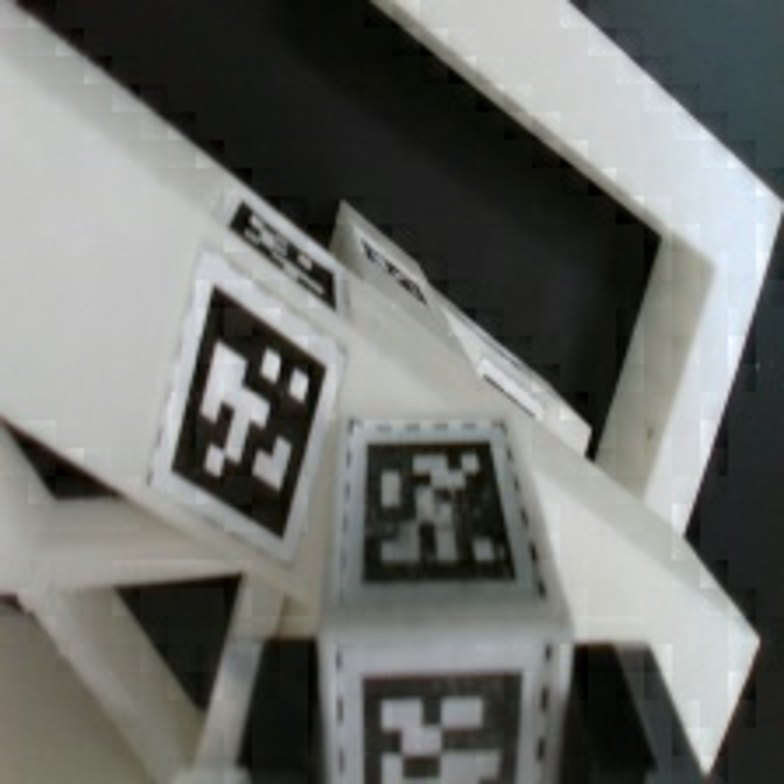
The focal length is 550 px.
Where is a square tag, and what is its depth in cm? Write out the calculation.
Pixel: (250, 400)
Opposite edges: (174, 389), (324, 423)
Span in the image = sqrt((324 - 174)^2 + (423 - 389)^2) = 154 px
Real span: about 2.9 cm
Depth = focal length * real span / span in the image = 550 * 2.9 / 154 = 10.4 cm
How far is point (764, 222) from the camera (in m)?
0.180
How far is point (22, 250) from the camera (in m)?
0.099
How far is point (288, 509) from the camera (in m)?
0.114
